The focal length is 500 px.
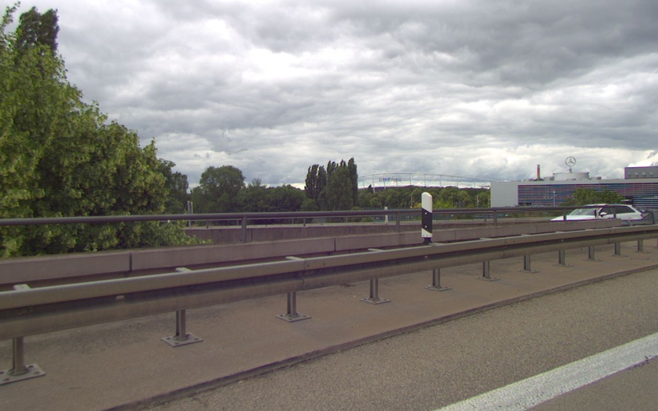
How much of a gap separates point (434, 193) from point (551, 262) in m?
4.53

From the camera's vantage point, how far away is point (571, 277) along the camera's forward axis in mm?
8333

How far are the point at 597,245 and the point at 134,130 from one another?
943 cm

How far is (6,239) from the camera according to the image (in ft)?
18.9

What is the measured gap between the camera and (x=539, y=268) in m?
9.03

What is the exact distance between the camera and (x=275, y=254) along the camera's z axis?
20.5 ft

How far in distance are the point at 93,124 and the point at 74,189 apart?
222 centimetres

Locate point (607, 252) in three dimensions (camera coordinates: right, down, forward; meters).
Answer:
(6.00, 0.97, 11.71)

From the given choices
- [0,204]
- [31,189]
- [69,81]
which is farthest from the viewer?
[69,81]

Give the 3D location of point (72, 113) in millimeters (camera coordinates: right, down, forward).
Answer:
(-4837, -1682, 8844)

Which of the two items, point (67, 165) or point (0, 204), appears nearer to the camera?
point (0, 204)

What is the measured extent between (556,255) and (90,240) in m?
8.98

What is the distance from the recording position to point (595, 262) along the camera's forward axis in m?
10.1

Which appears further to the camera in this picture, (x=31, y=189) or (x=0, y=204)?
(x=31, y=189)

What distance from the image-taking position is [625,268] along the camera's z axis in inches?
377

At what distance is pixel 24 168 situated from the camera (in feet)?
20.2

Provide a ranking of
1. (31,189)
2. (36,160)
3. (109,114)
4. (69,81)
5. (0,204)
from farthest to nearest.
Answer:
1. (109,114)
2. (69,81)
3. (36,160)
4. (31,189)
5. (0,204)

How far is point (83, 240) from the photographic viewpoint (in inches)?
290

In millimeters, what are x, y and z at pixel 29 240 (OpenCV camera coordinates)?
(-4202, 481, 6561)

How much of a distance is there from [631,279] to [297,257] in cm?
575

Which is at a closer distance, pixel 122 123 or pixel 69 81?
pixel 69 81

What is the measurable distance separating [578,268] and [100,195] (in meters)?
8.31

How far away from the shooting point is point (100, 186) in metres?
8.14
